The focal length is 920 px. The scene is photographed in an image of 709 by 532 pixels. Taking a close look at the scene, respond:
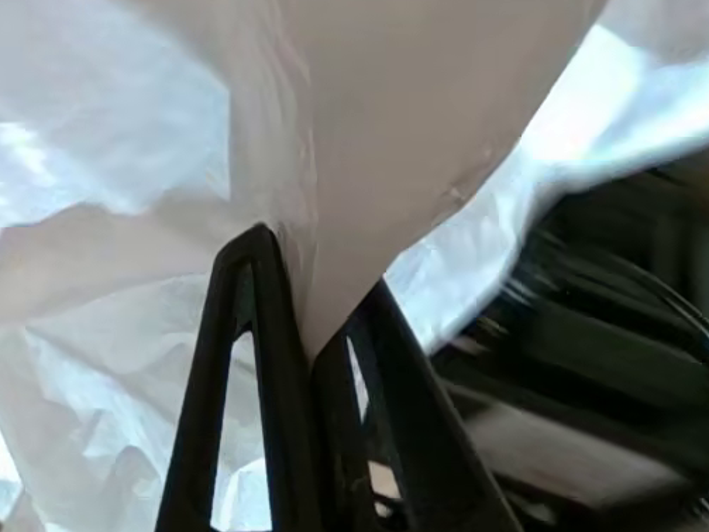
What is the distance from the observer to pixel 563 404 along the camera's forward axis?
437mm

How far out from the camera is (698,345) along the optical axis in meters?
0.459

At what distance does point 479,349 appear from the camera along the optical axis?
447 mm

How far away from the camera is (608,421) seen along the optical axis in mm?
433
